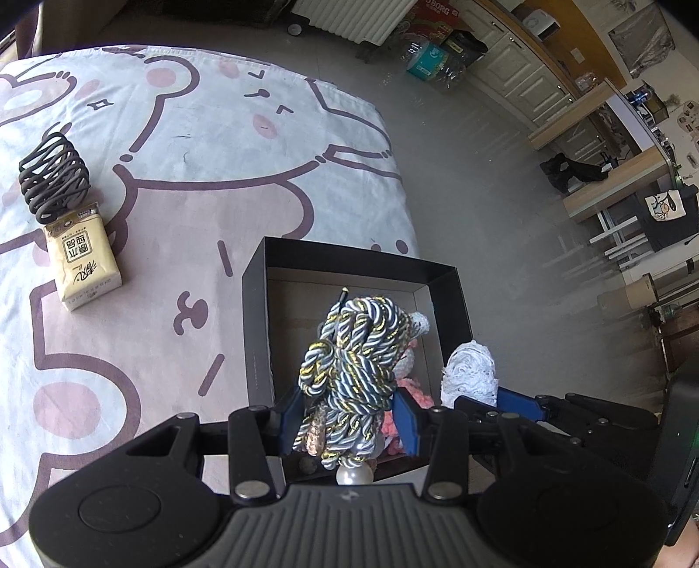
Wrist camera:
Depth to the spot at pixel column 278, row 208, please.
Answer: 31.9 cm
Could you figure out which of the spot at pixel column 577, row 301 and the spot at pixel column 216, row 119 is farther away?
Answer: The spot at pixel column 577, row 301
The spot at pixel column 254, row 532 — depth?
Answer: 4.8 cm
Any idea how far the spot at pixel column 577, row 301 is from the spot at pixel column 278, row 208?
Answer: 130.6 cm
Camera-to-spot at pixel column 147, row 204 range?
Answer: 24.9 cm
